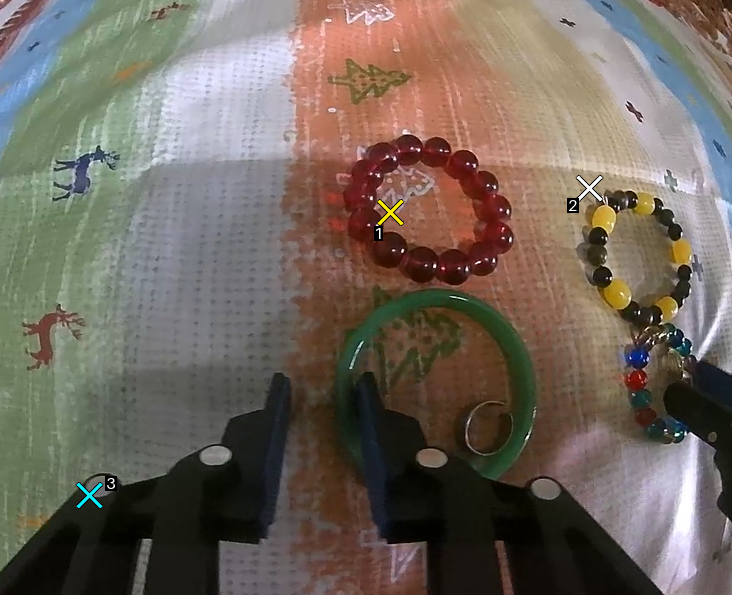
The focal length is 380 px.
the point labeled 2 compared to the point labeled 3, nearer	The point labeled 3
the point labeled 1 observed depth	14.8 centimeters
